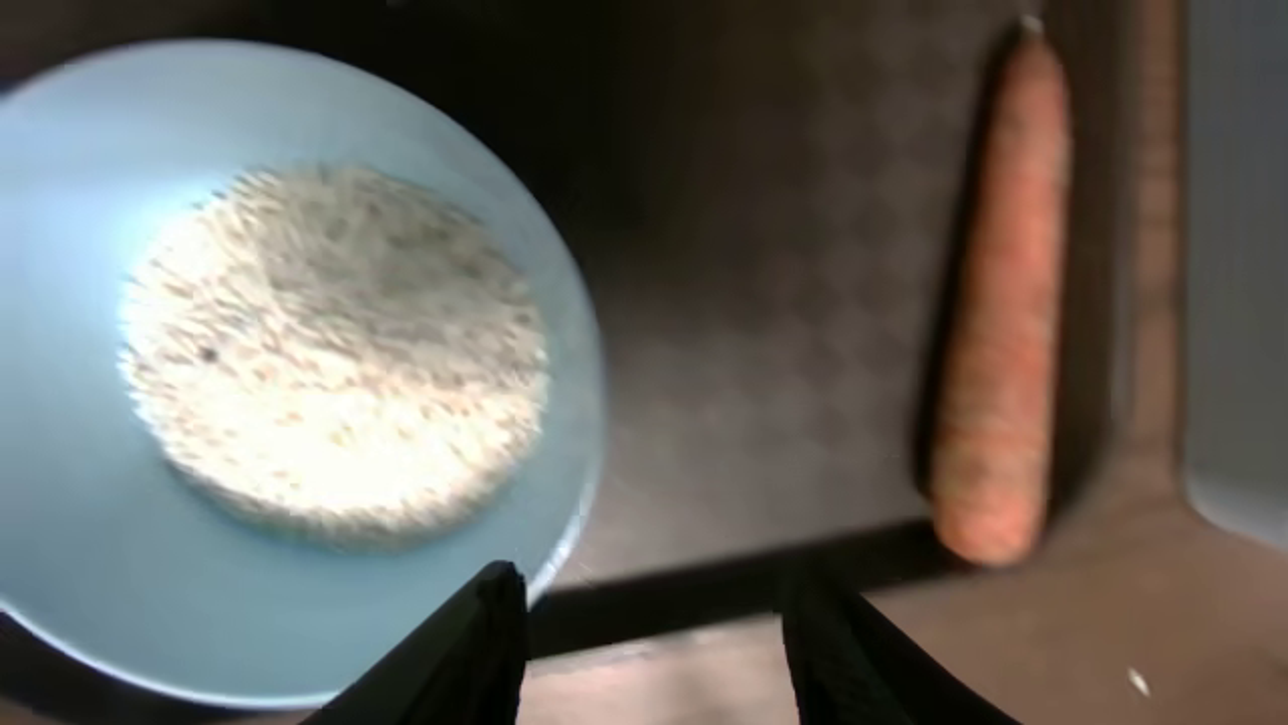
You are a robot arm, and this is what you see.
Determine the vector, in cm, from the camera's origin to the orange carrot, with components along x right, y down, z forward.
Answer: 8.2, 2.4, 15.7
